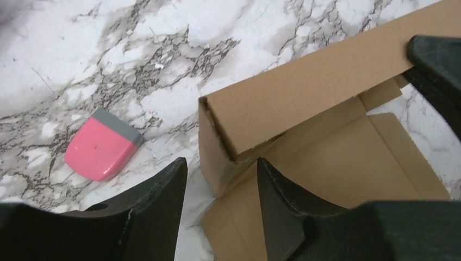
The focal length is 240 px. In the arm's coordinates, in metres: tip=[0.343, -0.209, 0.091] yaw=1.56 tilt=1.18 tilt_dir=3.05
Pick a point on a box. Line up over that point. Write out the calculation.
Box: at (287, 116)
Going straight down, the gripper lands at: (221, 163)
Gap right in the picture ≈ 0.020 m
Gap up in the picture ≈ 0.010 m
Picture right, in the arm's axes = (cos(yaw), sin(yaw)) = (cos(1.56), sin(1.56)) = (0.011, 1.000)
Picture up, in the arm's axes = (-sin(yaw), cos(yaw)) = (-1.000, 0.011)
Move = gap right · picture right + gap up · picture up = 0.020 · (0.011, 1.000) + 0.010 · (-1.000, 0.011) = (-0.010, 0.020) m
Target = tip + move = (0.343, -0.209) + (-0.010, 0.020) = (0.333, -0.189) m
Distance to move = √((-0.010)² + 0.020²) = 0.022 m
Lined up already (within 0.02 m)? 0.022 ≥ 0.02, so no
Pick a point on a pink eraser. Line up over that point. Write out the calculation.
Pink eraser: at (104, 144)
Going straight down, the gripper lands at: (221, 163)
Gap right in the picture ≈ -0.087 m
Gap up in the picture ≈ 0.021 m
Picture right, in the arm's axes = (cos(yaw), sin(yaw)) = (cos(1.56), sin(1.56)) = (0.011, 1.000)
Picture up, in the arm's axes = (-sin(yaw), cos(yaw)) = (-1.000, 0.011)
Move = gap right · picture right + gap up · picture up = -0.087 · (0.011, 1.000) + 0.021 · (-1.000, 0.011) = (-0.022, -0.087) m
Target = tip + move = (0.343, -0.209) + (-0.022, -0.087) = (0.321, -0.296) m
Distance to move = √((-0.022)² + (-0.087)²) = 0.090 m
Lined up already (within 0.02 m)? 0.090 ≥ 0.02, so no
